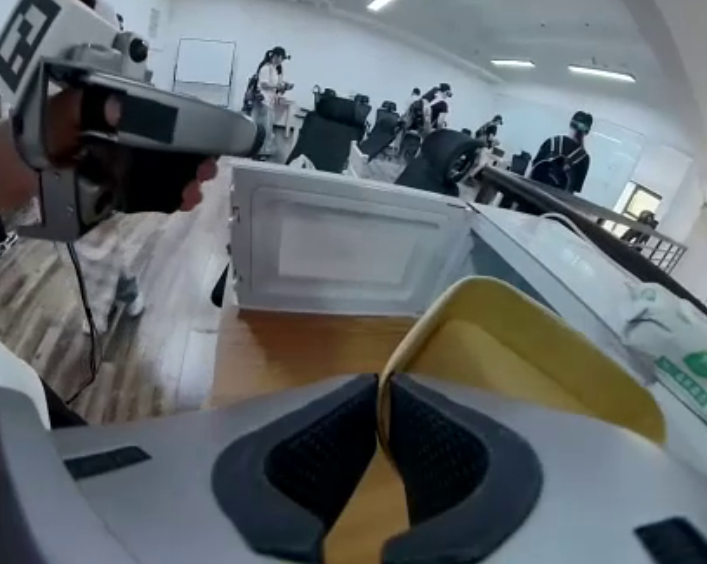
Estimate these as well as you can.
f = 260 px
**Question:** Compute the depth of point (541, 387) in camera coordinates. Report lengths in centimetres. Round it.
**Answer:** It's about 13 centimetres away.

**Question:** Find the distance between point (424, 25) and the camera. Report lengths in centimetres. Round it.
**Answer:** Its depth is about 379 centimetres.

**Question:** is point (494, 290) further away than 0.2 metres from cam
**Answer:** no

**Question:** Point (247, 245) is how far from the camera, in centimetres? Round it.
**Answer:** Roughly 38 centimetres from the viewpoint.

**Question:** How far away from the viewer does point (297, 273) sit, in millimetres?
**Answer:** Close to 425 millimetres.

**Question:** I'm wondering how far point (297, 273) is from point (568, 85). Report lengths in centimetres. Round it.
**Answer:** Somewhere around 632 centimetres.

